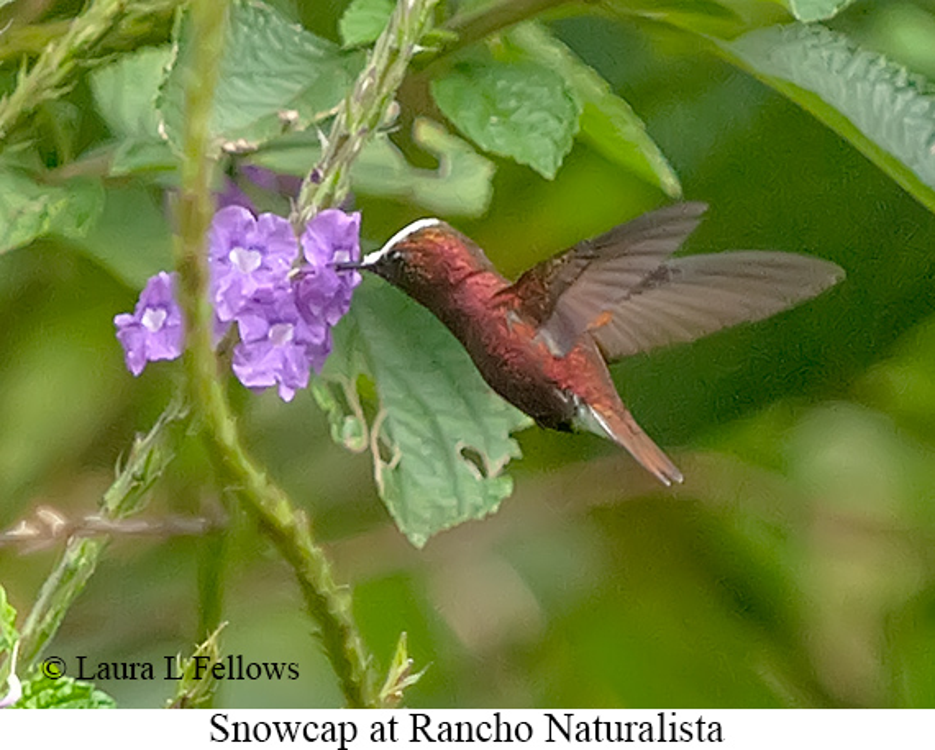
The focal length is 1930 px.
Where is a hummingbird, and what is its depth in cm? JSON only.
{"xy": [589, 310], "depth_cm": 28.1}
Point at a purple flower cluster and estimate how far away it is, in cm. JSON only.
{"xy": [258, 297], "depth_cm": 27.2}
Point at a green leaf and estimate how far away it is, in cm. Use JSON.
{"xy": [424, 414], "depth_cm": 28.6}
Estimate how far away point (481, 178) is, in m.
0.30
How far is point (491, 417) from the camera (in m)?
0.29
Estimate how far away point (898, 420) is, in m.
0.34
